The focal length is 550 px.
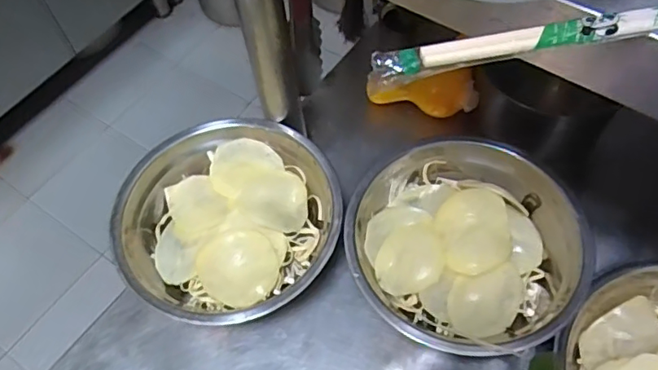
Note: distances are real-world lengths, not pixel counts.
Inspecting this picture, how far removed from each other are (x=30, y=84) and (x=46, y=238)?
0.413m

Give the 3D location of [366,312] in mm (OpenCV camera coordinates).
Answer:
(32, 109, 473)

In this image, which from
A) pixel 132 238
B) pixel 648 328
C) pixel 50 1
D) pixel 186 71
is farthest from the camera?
pixel 186 71

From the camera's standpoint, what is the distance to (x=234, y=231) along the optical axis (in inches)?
18.42

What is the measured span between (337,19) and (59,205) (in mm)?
1169

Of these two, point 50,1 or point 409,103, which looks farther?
point 50,1

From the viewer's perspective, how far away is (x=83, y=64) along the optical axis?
1.600m

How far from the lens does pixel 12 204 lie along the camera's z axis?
1.479 meters

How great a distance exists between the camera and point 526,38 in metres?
0.232

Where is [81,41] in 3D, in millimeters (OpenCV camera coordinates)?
(-680, -395, 1518)

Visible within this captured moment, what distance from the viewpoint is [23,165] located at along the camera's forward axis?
4.947 feet

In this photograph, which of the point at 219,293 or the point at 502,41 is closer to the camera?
the point at 502,41

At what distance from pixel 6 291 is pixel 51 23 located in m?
0.697

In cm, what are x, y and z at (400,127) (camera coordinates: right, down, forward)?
(7.7, -6.2, 59.8)

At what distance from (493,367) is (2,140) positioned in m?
1.458

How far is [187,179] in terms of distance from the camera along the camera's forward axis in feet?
1.697

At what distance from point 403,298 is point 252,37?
246 millimetres

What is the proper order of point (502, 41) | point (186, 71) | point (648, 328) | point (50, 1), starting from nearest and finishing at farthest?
point (502, 41), point (648, 328), point (50, 1), point (186, 71)

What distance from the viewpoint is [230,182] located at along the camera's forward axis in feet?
1.676

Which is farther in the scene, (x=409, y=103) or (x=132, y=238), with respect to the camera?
(x=409, y=103)

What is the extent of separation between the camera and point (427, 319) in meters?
0.449

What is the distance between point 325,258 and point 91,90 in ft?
4.325

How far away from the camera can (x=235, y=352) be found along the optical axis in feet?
1.526
